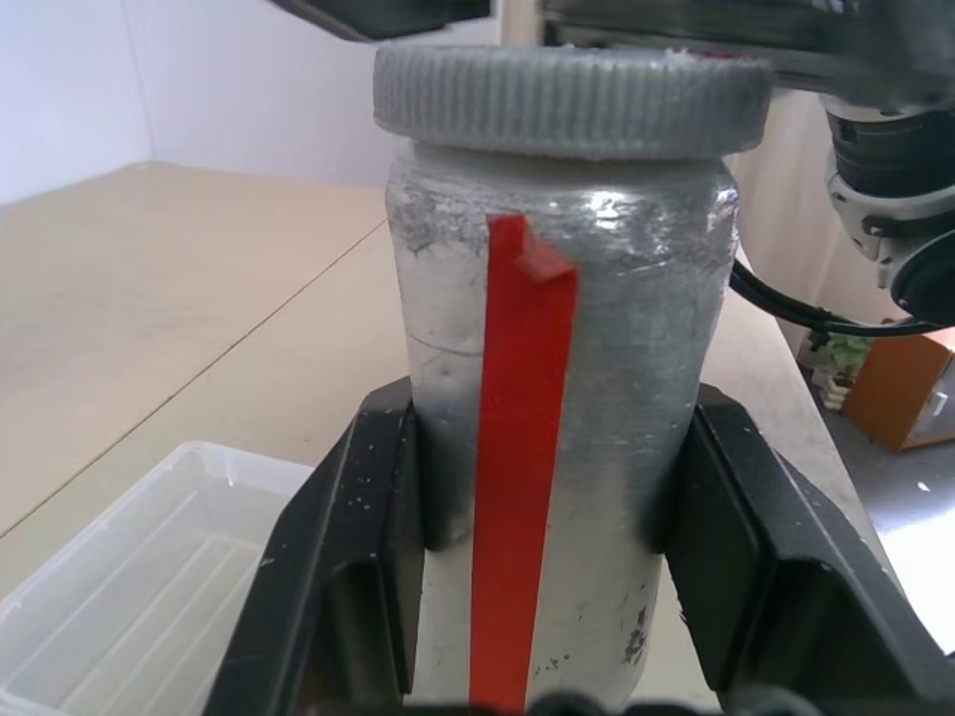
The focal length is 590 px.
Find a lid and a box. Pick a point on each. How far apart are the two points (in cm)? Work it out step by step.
Lid: at (567, 97), depth ≈ 5.6 cm
Box: at (136, 567), depth ≈ 22.3 cm
Difference in the image plane ≈ 17.5 cm
Depth difference = 22.3 - 5.6 = 16.7 cm
Straight-line distance = √(difference in the image plane² + depth difference²) = √(17.5² + 16.7²) = 24.2 cm
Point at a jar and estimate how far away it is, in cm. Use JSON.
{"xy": [560, 375], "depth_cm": 6.4}
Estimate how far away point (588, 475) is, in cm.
7.1
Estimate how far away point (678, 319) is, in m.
0.065
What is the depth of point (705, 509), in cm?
7.3
